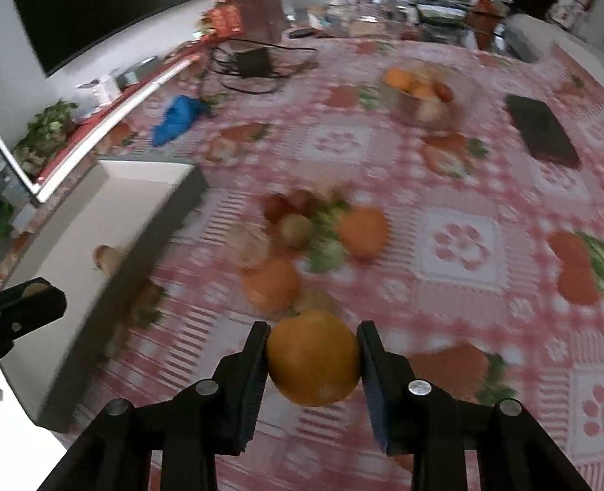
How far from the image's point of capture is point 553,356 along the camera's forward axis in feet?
0.471

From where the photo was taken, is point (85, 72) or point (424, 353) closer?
point (424, 353)

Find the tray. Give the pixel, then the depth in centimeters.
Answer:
(113, 230), 29.6 centimeters

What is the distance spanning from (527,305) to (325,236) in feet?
0.541

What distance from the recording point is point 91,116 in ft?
4.766

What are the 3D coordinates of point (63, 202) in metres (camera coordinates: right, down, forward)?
(-0.320, -0.058, 0.315)

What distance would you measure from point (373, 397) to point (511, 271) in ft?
0.583

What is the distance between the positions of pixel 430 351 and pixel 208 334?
150 mm

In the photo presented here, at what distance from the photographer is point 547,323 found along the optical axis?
158mm

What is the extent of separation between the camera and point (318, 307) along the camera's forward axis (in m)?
0.181

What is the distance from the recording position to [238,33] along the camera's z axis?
6.630 ft

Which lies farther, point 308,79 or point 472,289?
point 308,79

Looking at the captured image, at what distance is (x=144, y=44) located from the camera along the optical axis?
1725 millimetres

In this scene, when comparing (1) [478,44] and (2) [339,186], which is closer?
(2) [339,186]

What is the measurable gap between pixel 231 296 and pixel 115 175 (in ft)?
0.957

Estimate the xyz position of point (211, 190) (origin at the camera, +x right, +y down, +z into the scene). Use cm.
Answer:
(-9.4, -5.6, 30.3)

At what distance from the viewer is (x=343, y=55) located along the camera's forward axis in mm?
508

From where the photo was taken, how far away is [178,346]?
0.658ft
